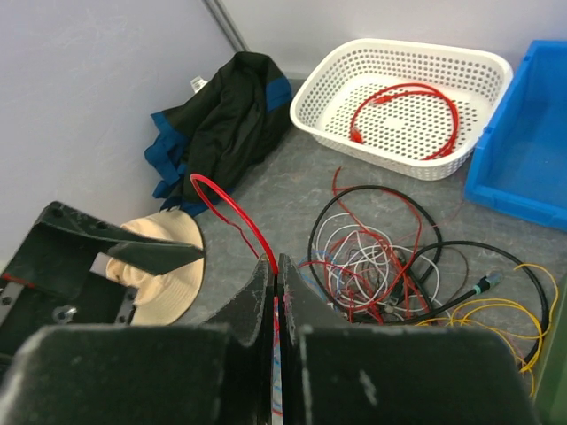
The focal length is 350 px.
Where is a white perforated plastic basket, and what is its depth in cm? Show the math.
Position in the image: (406, 128)
Endpoints: (376, 165), (417, 44)
Span in the image = sqrt((417 - 376)^2 + (165 - 44)^2) = 128 px
Physical span ≈ 24.1 cm
Depth = focal length * physical span / span in the image = 350 * 24.1 / 128 = 65.9 cm
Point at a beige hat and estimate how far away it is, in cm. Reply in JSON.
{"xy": [166, 296], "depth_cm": 66.3}
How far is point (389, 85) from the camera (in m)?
0.72
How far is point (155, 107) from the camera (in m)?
0.79
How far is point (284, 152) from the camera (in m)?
0.76
